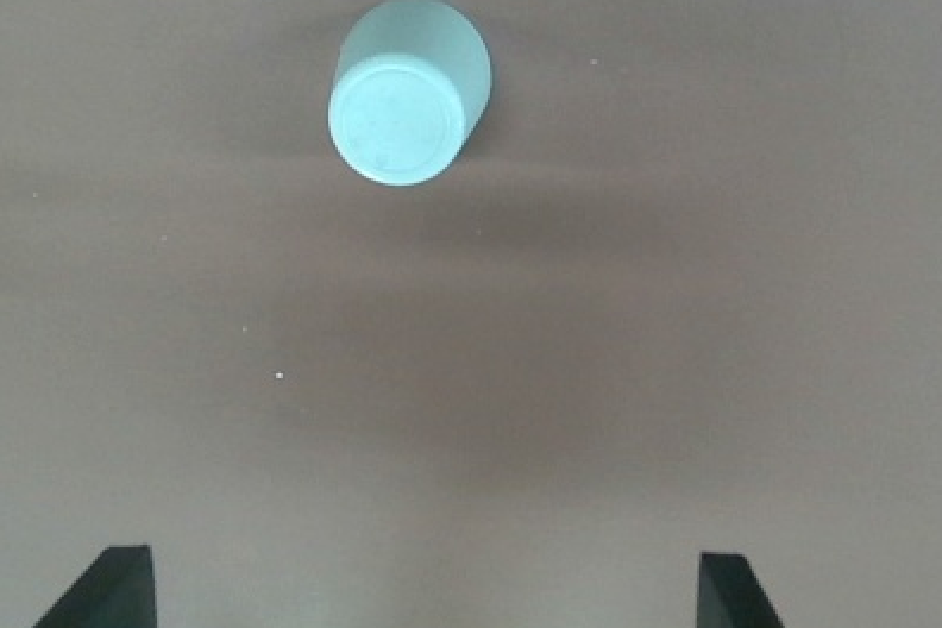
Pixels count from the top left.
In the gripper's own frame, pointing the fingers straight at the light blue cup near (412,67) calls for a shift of 2.0 centimetres left and 10.4 centimetres up.
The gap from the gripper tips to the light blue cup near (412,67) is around 24.0 centimetres.
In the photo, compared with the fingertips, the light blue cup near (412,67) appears higher.
